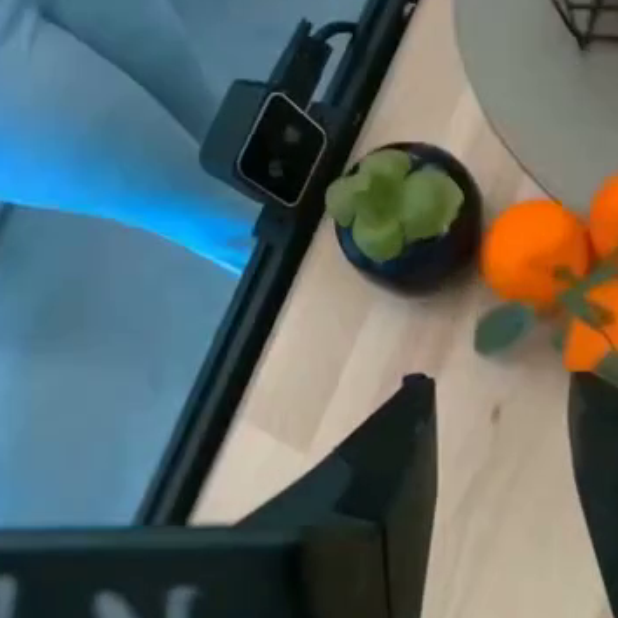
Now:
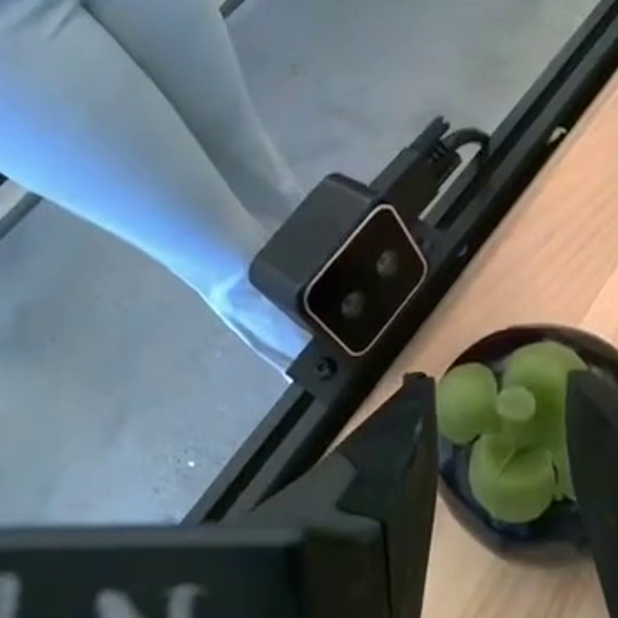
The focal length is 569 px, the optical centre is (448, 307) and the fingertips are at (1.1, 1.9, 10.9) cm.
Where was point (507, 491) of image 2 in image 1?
[380, 242]
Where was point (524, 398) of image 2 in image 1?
[364, 178]
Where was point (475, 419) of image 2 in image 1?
[350, 208]
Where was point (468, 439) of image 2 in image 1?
[350, 220]
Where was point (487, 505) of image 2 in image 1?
[371, 254]
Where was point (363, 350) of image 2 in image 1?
[295, 201]
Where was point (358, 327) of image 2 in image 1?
[285, 185]
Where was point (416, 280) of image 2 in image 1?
[319, 145]
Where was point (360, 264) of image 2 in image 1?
[271, 138]
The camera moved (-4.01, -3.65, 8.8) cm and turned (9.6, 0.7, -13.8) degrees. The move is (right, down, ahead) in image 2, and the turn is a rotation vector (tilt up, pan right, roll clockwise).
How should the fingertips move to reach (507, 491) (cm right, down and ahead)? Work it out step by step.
Same point in image 1: (380, 242)
Lens distortion: small
With the camera's turn undone = (380, 242) rotated by (-9.6, -0.7, 13.8) degrees = (379, 322)
Disparity in y = 322 − 491 = -169 px
Pixels from centre = 322 − 307 = 15 px
Depth = (focal length × move down − pixels from centre × move ahead) / disparity = (569 × (-3.65) − 15 × 8.8) / (-169) = (-2076.85 − 132) / (-169) = -2208.85 / (-169) = 13.1 cm
Right of the camera = (x − centre x) × depth / focal length = (507 − 448) × 13.1 / 569 = 1.4 cm
Down from the camera = (y − centre y) × depth / focal length = (491 − 307) × 13.1 / 569 = 4.2 cm
Offset = (right, down, depth) − fingertips = (1.4, 4.2, 13.1) − (1.1, 1.9, 10.9) = (0.3, 2.3, 2.2) cm
Is that point where the fingertips would close? no
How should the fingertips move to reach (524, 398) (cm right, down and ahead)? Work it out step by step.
Same point in image 1: (364, 178)
Lens distortion: small
With the camera's turn undone = (364, 178) rotated by (-9.6, -0.7, 13.8) degrees = (380, 258)
Disparity in x = 380 − 524 = -144 px
Pixels from centre = 380 − 448 = -68 px
Depth = (focal length × move right − pixels from centre × move ahead) / disparity = (569 × (-4.01) − (-68) × 8.8) / (-144) = (-2281.69 − (-598.4)) / (-144) = -1683.29 / (-144) = 11.7 cm
Right of the camera = (x − centre x) × depth / focal length = (524 − 448) × 11.7 / 569 = 1.6 cm
Down from the camera = (y − centre y) × depth / focal length = (398 − 307) × 11.7 / 569 = 1.9 cm
Offset = (right, down, depth) − fingertips = (1.6, 1.9, 11.7) − (1.1, 1.9, 10.9) = (0.5, 0.0, 0.8) cm
Is that point where the fingertips would close? maybe
